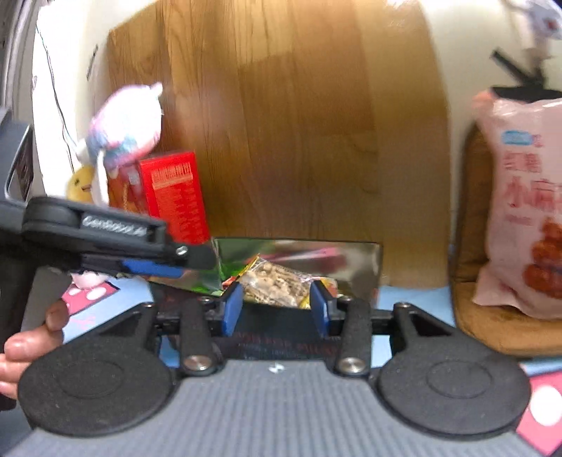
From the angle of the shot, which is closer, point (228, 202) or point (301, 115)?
point (301, 115)

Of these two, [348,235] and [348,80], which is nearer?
[348,80]

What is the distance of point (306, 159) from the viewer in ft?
1.115

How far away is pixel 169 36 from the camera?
36.7cm

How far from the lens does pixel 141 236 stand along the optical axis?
128 mm

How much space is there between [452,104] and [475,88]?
0.046 m

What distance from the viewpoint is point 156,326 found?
0.079 metres

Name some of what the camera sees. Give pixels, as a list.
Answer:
- clear nut packet (278, 285)

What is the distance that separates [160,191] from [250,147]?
5.68 inches

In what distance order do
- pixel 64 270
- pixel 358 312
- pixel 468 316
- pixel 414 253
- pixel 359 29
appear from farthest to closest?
pixel 414 253
pixel 359 29
pixel 468 316
pixel 64 270
pixel 358 312

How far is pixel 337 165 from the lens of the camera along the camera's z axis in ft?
1.065

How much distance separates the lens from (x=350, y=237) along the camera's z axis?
358 millimetres

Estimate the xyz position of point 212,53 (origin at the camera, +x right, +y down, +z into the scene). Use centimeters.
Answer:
(-10.2, -28.0, 34.9)

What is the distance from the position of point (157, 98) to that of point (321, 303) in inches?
19.26

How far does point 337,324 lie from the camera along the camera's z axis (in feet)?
0.302

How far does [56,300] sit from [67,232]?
0.201 ft

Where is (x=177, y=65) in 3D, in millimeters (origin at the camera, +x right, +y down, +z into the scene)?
(-177, -292, 386)

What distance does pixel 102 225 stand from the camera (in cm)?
11.1
